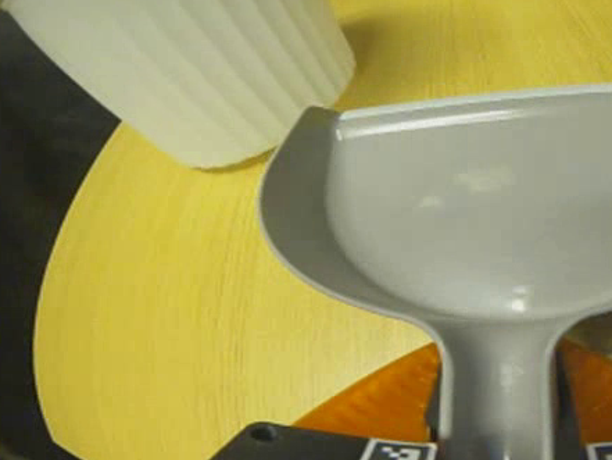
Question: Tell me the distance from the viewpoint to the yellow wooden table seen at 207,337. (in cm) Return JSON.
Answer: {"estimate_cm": 23.4}

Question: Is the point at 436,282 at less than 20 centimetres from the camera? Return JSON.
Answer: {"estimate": true}

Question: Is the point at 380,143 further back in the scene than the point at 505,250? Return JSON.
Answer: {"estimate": true}

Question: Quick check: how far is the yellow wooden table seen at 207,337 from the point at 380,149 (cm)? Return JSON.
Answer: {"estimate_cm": 14.6}

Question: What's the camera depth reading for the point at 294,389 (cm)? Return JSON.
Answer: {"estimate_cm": 19.2}

